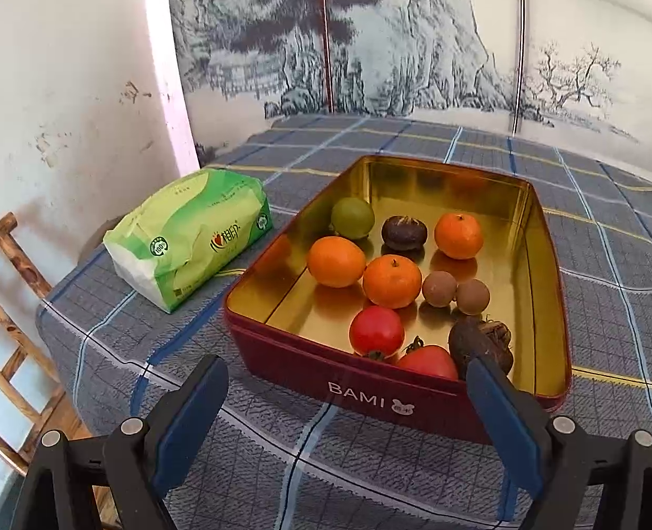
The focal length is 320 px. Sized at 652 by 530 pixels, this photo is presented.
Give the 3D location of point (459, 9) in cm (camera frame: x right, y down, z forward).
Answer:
(30.5, -61.1, 54.4)

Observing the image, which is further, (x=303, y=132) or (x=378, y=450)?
(x=303, y=132)

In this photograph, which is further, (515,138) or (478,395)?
(515,138)

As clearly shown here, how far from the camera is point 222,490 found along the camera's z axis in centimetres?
13.8

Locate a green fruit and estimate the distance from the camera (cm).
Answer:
(352, 218), 26.3 cm

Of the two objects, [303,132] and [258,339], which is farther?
[303,132]

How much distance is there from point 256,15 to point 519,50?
0.683 metres

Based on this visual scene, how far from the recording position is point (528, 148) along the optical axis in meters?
0.496

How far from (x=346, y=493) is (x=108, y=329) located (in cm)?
21.6

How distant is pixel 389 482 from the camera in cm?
12.4

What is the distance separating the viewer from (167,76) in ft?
2.758

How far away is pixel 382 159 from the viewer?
12.42 inches

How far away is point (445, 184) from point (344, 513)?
0.292 m

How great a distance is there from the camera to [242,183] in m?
0.281

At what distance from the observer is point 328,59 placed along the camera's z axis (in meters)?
0.718

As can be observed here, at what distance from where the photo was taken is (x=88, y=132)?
26.49 inches

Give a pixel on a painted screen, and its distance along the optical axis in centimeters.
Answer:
(402, 17), 59.9 centimeters

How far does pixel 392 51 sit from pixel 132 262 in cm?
75.5

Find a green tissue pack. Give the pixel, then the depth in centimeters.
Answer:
(189, 235), 22.9 centimeters

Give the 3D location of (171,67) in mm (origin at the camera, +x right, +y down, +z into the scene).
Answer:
(-510, -633, 818)
